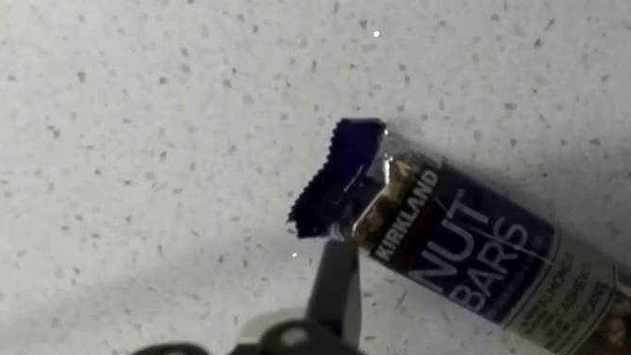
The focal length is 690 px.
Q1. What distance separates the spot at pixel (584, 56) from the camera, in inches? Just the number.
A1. 7.6

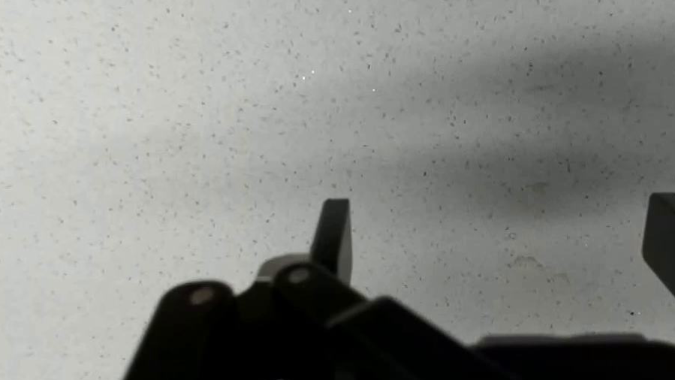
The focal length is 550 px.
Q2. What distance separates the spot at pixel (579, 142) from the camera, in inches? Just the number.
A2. 14.0

